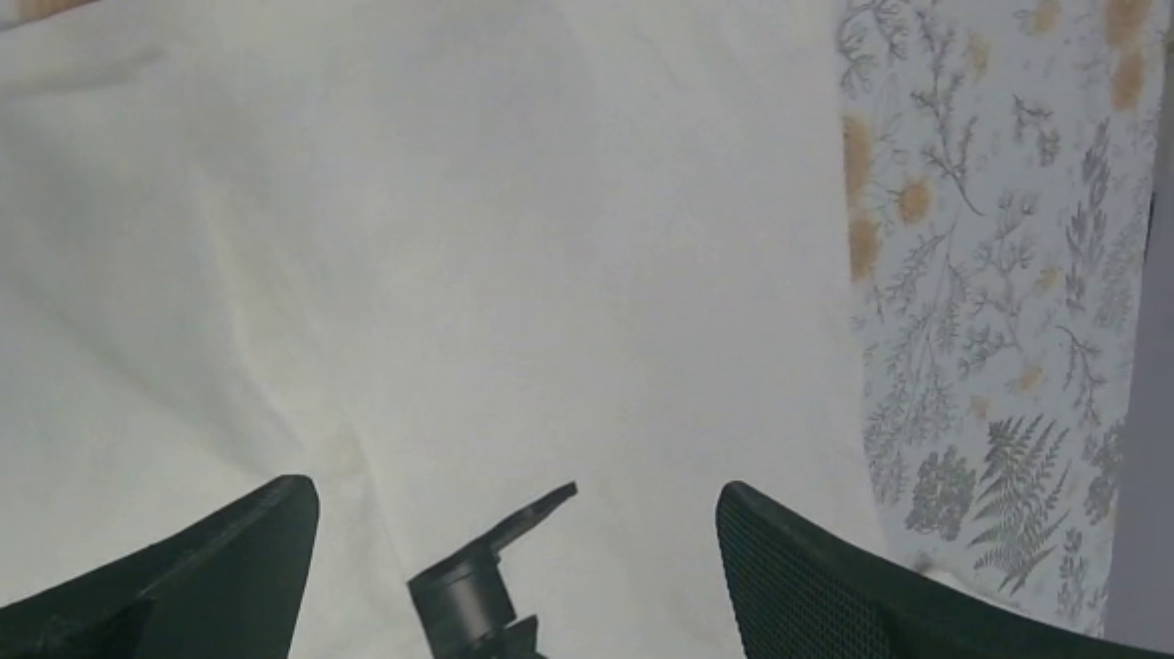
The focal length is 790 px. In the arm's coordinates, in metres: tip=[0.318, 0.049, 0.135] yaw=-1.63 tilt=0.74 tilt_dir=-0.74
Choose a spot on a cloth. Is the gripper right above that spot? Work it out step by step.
Cloth: pixel (441, 217)
Spot straight below the gripper: (325, 357)
Error right in the image ≈ 0.040 m
Error up in the image ≈ 0.040 m
Image right, in the arm's axes = (cos(yaw), sin(yaw)) = (cos(-1.63), sin(-1.63)) = (-0.059, -0.998)
Image up, in the arm's axes = (-sin(yaw), cos(yaw)) = (0.998, -0.059)
Move = error right × image right + error up × image up = 0.040 × (-0.059, -0.998) + 0.040 × (0.998, -0.059) = (0.038, -0.042) m
Goal = tip + move = (0.318, 0.049) + (0.038, -0.042) = (0.356, 0.007) m
Length of the move = √(0.038² + (-0.042)²) = 0.057 m
Lined up (within 0.02 m)? 0.057 ≥ 0.02, so no
